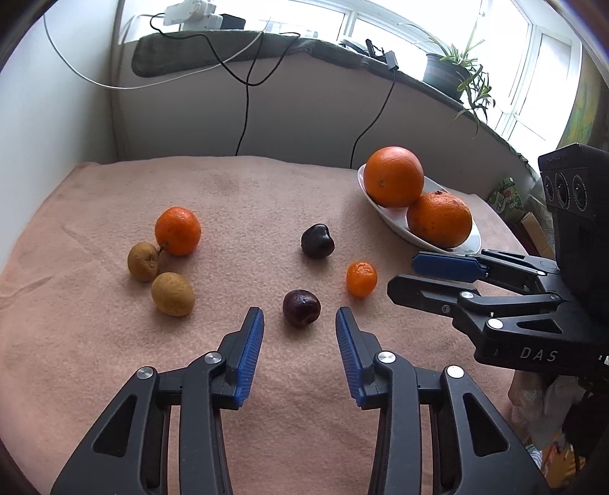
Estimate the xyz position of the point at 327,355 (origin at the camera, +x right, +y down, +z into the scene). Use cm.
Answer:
(1.7, 6.4, 13.5)

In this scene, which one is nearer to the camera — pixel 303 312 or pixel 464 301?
pixel 464 301

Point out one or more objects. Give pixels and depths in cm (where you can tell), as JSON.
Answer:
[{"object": "dark cherry", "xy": [302, 307], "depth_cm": 14.0}, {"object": "pink cloth", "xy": [267, 419], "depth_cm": 10.1}, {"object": "potted plant", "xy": [453, 69]}, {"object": "mandarin", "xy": [178, 230], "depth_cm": 15.0}]

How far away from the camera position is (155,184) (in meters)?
0.215

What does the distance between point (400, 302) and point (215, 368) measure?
0.342ft

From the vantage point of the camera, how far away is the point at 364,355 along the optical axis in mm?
79

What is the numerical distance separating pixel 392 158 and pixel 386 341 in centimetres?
16.1

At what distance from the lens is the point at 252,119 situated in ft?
1.211

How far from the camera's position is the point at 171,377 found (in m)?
0.067

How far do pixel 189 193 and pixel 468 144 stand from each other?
2.344ft

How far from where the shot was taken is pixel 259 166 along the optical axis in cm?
27.6

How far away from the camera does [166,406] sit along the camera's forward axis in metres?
0.060

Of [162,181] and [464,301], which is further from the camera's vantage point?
[162,181]

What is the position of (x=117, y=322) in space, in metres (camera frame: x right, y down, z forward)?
(-0.119, 0.045, 0.113)

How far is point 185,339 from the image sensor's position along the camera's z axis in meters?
0.123

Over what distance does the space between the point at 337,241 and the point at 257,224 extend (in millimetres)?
74

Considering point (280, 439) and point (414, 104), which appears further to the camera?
point (414, 104)

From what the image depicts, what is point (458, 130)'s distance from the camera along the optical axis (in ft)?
1.510
